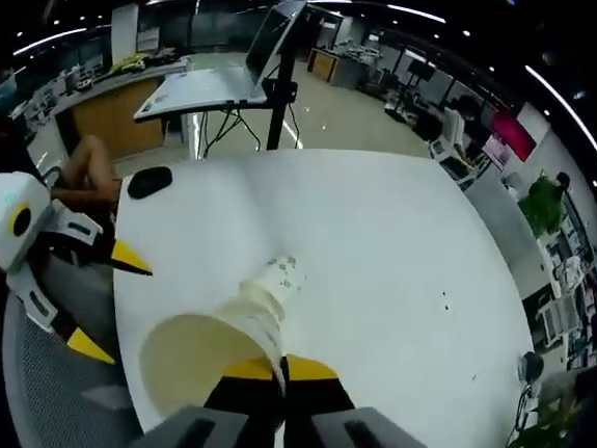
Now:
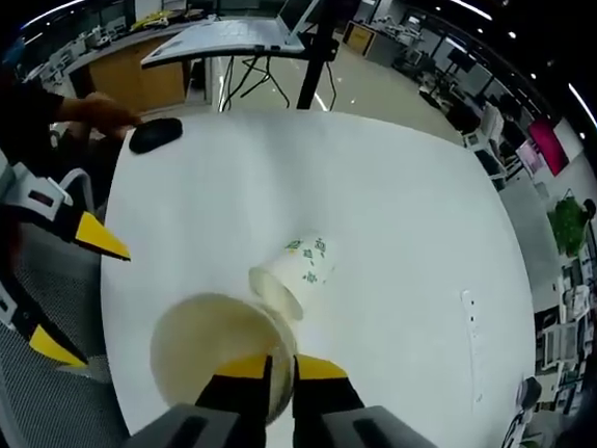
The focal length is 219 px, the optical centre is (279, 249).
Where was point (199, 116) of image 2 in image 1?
[185, 164]
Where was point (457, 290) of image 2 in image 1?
[426, 285]
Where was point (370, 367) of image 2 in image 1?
[351, 357]
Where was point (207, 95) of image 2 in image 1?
[183, 137]
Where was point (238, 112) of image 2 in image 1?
[218, 159]
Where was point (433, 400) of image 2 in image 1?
[422, 384]
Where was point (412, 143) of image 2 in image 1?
[372, 165]
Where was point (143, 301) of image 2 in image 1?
[154, 320]
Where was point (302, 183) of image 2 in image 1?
[275, 214]
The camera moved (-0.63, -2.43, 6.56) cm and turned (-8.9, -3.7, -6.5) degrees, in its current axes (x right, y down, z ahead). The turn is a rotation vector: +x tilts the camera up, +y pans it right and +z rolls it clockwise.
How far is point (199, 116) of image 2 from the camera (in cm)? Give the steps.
In image 1: (185, 164)
Lens distortion: too large to triangulate
Estimated depth ≈ 34.4 cm
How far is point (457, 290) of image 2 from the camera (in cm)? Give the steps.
In image 1: (426, 285)
Lens distortion: too large to triangulate
Estimated depth ≈ 30.7 cm
